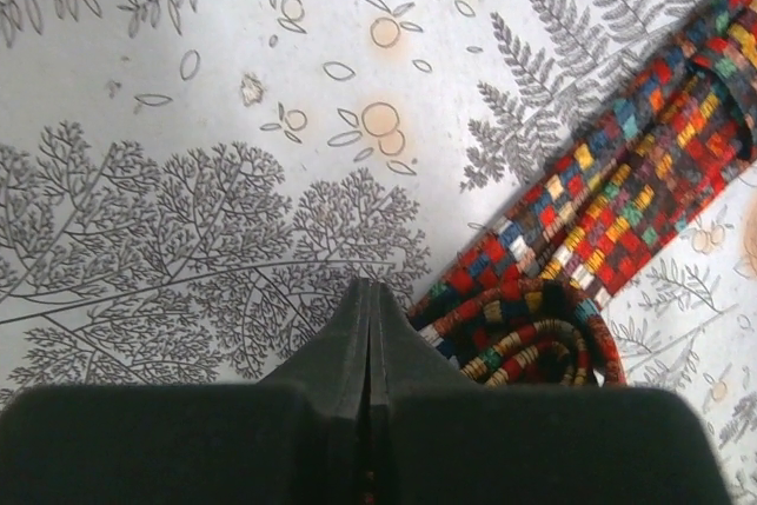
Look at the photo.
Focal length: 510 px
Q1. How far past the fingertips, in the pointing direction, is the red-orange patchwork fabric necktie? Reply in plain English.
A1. Still 2.8in.

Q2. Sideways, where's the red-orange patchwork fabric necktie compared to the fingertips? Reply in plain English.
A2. About 4.9in right, I think.

